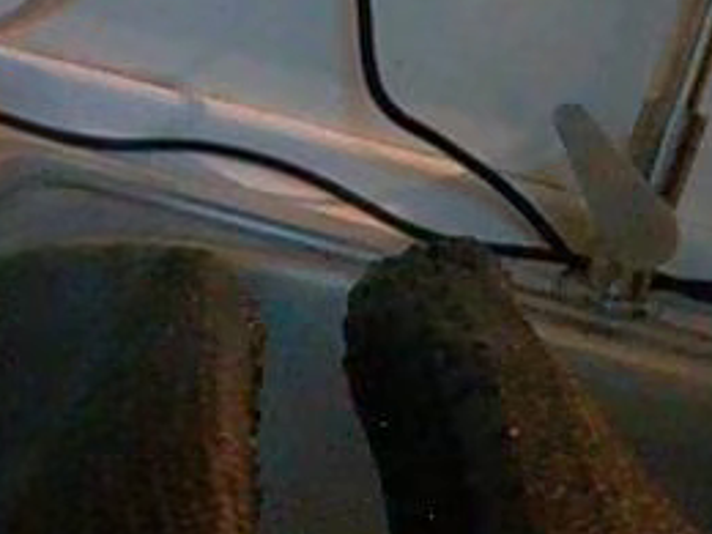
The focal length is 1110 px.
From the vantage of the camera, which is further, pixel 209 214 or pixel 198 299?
pixel 209 214

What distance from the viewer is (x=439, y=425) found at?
0.257ft

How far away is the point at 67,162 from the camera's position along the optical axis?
1.450ft

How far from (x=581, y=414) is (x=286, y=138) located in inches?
17.06

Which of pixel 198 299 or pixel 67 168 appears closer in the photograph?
pixel 198 299

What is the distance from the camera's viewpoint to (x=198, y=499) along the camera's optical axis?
65 millimetres

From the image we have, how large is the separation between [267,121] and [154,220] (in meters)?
0.106

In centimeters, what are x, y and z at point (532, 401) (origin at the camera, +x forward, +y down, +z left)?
(7.6, 0.9, -1.2)

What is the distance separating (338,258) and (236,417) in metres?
0.361

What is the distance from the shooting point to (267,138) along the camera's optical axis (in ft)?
1.645

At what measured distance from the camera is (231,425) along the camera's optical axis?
2.79 inches

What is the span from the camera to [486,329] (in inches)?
3.28

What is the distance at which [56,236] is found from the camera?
37.4 cm

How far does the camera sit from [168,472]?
0.066m

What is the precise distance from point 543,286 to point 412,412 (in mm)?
399

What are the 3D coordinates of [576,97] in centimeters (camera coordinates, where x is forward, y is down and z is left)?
(49.8, -7.5, -9.7)

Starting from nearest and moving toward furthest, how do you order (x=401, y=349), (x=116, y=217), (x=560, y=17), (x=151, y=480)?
(x=151, y=480) < (x=401, y=349) < (x=116, y=217) < (x=560, y=17)

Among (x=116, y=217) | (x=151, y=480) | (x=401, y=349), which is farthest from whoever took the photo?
(x=116, y=217)

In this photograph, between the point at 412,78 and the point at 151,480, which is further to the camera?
the point at 412,78

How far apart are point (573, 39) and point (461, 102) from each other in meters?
0.055

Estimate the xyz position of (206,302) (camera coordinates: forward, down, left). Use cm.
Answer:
(8.3, 0.3, 1.1)

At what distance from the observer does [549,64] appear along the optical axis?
495 mm

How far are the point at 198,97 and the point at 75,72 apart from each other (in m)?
0.058
